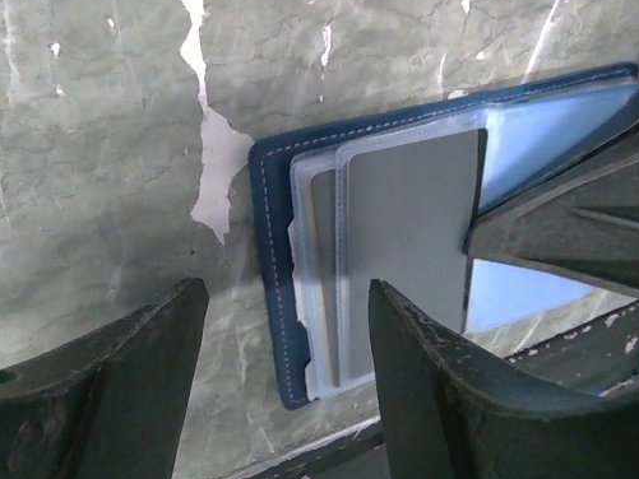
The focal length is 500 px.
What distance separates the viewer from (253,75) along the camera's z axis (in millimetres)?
131

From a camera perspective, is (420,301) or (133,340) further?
(420,301)

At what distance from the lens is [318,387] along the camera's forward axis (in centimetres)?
19.1

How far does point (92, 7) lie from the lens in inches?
4.23

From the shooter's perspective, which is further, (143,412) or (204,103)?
(204,103)

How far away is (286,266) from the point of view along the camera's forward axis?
0.161 metres

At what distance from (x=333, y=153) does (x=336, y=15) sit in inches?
1.49

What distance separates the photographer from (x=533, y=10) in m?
0.164

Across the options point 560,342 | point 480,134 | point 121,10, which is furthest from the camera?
point 560,342

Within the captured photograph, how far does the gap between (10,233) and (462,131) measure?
13.5 centimetres

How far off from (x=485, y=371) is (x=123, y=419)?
0.062 m

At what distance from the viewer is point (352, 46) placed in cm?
14.0

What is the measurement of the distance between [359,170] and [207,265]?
5.4 cm

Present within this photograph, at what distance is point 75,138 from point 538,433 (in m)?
0.115

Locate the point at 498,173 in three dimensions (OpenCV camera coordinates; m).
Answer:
(0.063, -0.023, 0.178)

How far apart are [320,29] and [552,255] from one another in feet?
0.360

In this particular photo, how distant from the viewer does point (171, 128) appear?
0.417 feet

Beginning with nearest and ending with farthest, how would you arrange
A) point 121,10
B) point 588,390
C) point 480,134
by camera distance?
1. point 121,10
2. point 480,134
3. point 588,390

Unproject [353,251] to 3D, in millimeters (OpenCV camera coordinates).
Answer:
(11, 4, 165)

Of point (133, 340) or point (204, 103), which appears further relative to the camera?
point (204, 103)

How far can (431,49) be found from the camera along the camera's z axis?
0.152m

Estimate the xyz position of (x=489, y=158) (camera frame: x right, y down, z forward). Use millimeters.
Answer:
(58, -28, 173)

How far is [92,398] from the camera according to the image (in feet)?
0.243
